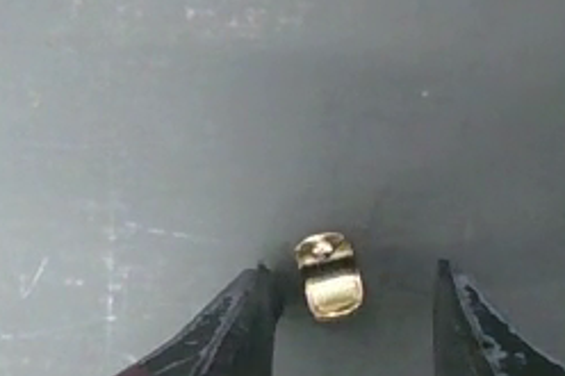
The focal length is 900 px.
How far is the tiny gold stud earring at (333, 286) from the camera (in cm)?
15.3
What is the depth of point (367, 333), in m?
0.155
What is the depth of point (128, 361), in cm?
15.5
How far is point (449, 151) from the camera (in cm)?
14.7
